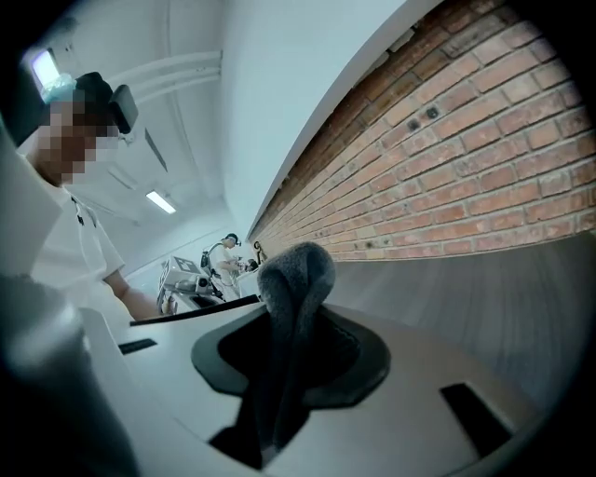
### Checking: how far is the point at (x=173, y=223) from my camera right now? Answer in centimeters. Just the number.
337.1

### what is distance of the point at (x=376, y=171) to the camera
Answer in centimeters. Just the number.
47.6

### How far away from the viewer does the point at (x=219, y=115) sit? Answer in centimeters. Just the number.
131.9

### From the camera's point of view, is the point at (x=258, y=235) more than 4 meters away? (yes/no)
No.

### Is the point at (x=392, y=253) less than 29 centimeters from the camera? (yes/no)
No.

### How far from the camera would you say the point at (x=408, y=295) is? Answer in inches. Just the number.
13.2

